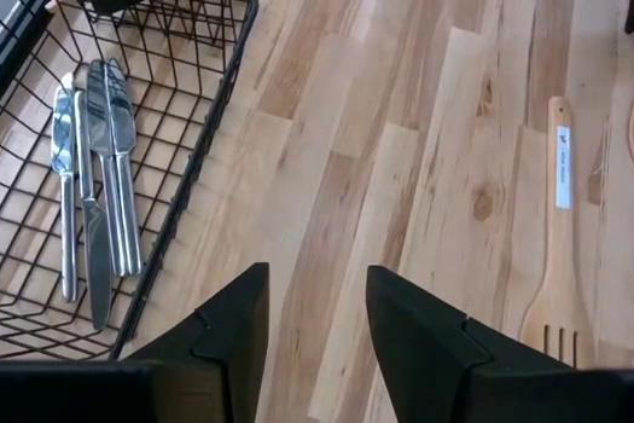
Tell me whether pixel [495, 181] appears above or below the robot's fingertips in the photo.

above

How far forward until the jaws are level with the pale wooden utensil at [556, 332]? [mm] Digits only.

183

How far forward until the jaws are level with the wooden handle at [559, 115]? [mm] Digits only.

320

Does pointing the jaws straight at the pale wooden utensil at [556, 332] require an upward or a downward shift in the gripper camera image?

down

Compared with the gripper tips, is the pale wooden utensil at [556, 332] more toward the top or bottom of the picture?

bottom

